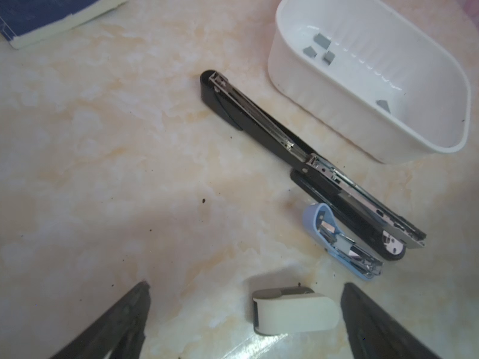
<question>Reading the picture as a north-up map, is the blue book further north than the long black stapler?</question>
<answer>Yes.</answer>
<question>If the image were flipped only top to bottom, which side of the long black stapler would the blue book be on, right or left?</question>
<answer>Left.</answer>
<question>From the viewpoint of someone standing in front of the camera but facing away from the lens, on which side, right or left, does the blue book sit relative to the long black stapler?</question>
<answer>Left.</answer>
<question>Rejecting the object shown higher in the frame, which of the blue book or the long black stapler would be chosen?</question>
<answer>The long black stapler.</answer>
